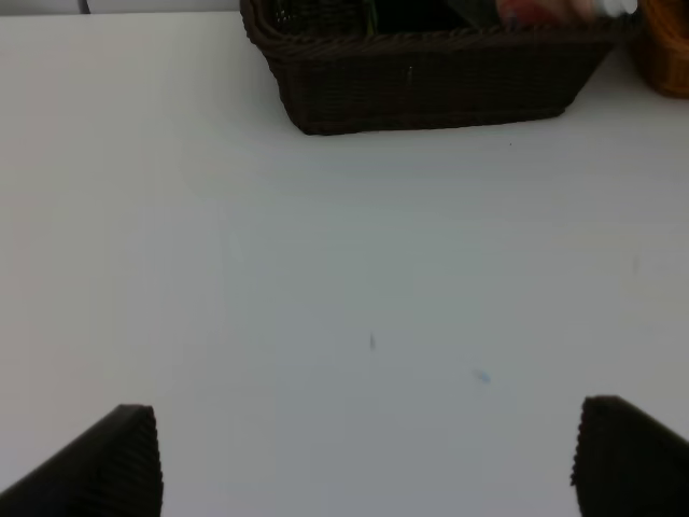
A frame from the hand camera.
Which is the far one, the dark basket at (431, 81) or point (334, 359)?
the dark basket at (431, 81)
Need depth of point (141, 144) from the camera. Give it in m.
0.521 metres
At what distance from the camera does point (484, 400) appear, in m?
0.412 metres
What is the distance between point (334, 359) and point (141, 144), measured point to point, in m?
0.241 metres
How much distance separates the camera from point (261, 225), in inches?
19.0 inches
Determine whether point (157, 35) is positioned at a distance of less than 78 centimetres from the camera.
yes
